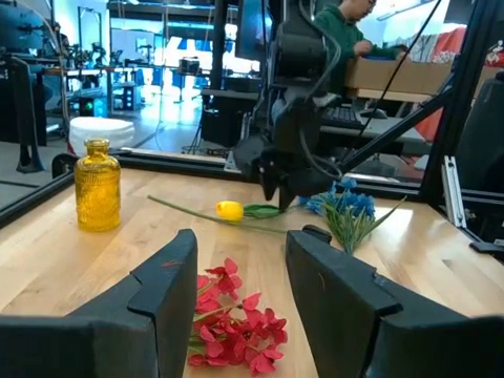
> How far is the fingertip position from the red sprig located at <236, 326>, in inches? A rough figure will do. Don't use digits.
Eight inches.
